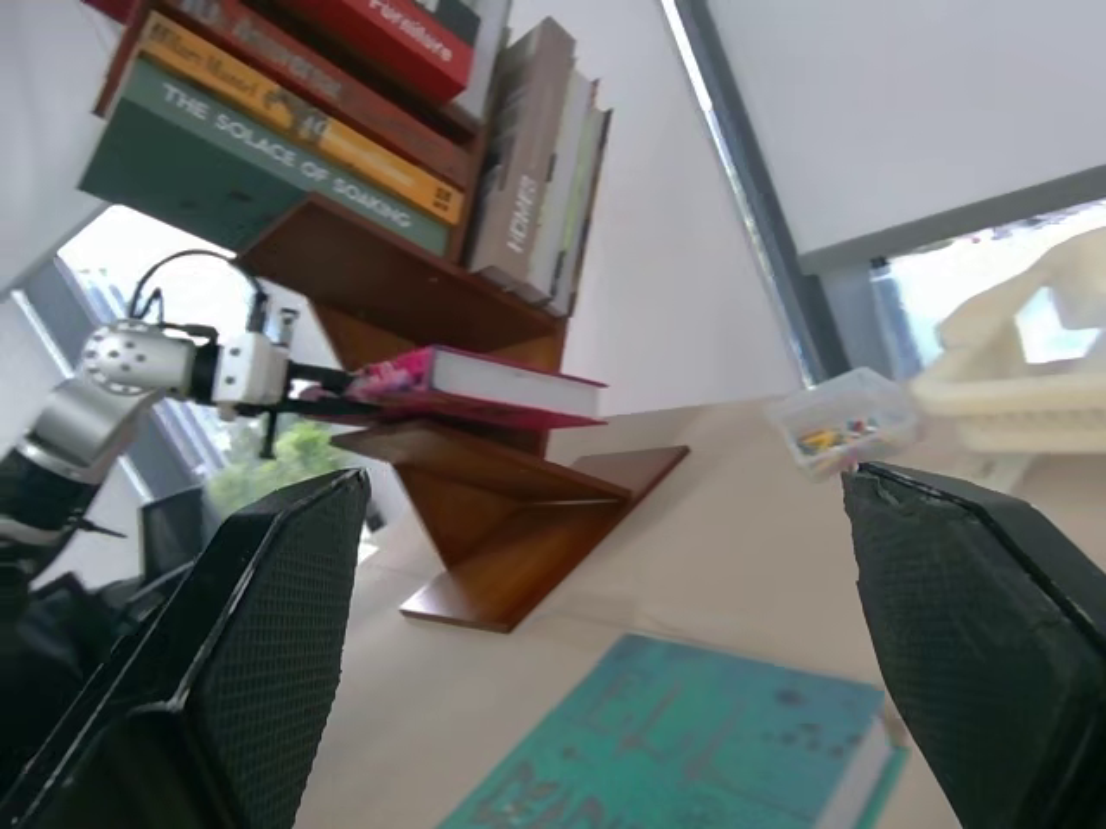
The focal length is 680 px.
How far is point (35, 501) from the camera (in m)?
0.506
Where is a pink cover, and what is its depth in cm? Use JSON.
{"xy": [398, 384], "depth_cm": 47.7}
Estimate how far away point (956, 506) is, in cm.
7.6
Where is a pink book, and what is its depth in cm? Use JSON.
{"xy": [443, 380], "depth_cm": 45.5}
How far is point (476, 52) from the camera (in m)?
0.564
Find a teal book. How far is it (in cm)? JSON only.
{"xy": [678, 734], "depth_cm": 32.6}
